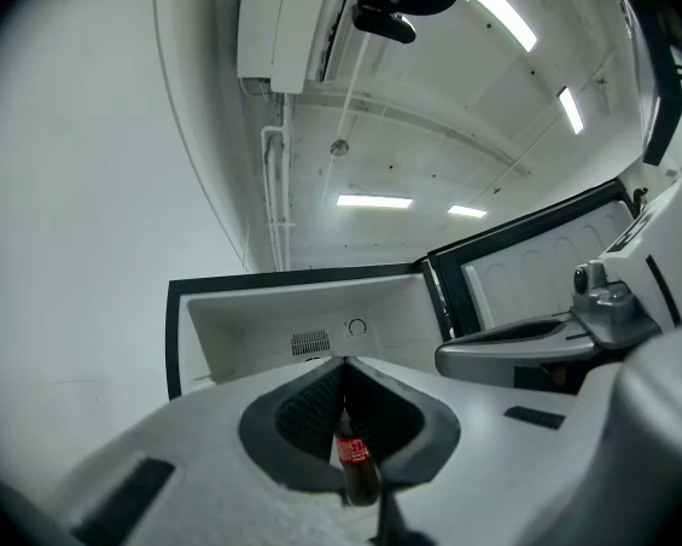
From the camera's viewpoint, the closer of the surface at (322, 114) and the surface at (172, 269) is the surface at (172, 269).
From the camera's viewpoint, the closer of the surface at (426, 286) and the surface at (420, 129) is the surface at (426, 286).
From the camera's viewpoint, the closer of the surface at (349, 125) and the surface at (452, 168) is the surface at (349, 125).
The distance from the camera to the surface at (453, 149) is 2.5 meters.
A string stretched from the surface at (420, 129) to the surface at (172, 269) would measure 3.1 meters.
